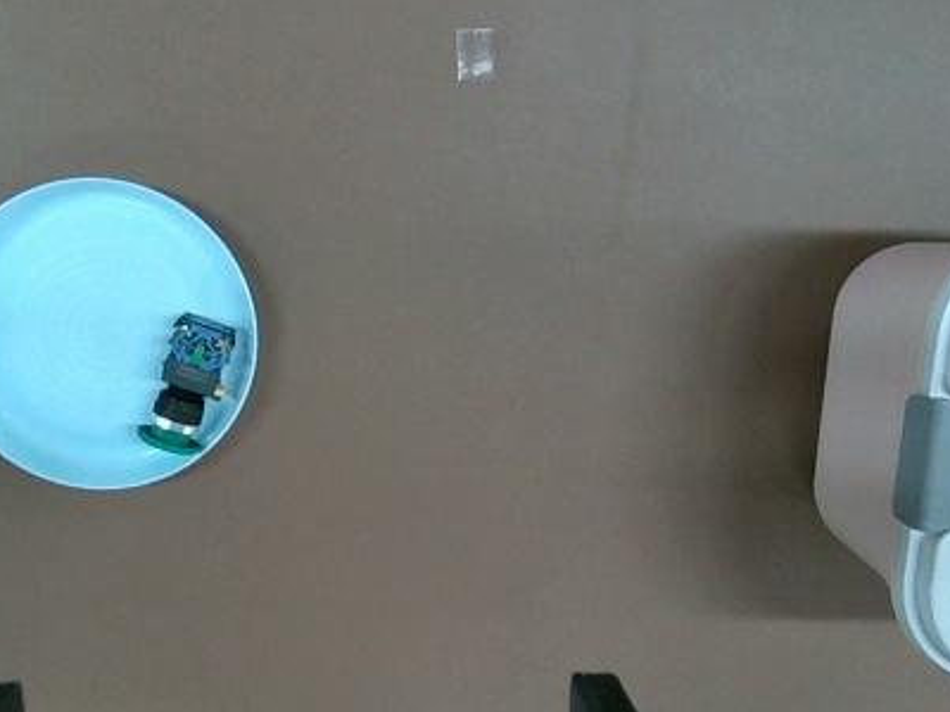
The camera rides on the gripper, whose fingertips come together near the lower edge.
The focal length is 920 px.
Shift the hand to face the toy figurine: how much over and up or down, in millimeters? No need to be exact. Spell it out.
Left by eighty-one millimetres, then up by thirty millimetres.
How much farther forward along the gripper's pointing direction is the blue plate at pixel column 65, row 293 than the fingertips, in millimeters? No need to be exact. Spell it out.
Three hundred eighty-eight millimetres.
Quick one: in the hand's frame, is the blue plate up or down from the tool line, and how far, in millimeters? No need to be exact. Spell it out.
Up by fifty-nine millimetres.
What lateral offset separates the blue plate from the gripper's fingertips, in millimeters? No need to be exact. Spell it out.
Left by one hundred sixty-six millimetres.
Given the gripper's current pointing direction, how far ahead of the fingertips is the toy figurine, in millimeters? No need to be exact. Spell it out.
Three hundred sixty-nine millimetres.
